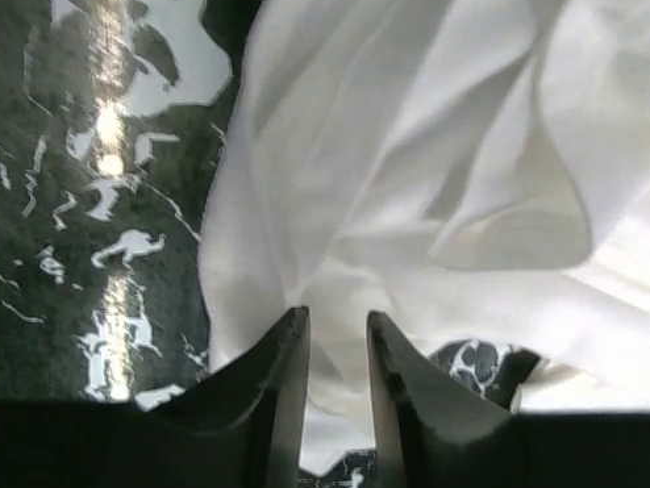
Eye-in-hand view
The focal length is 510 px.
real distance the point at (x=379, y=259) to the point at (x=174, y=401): 9.0 cm
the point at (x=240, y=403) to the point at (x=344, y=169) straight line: 7.6 cm
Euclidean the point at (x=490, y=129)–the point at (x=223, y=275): 8.6 cm
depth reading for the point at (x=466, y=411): 7.6 cm
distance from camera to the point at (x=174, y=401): 8.1 cm
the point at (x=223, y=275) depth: 15.4 cm
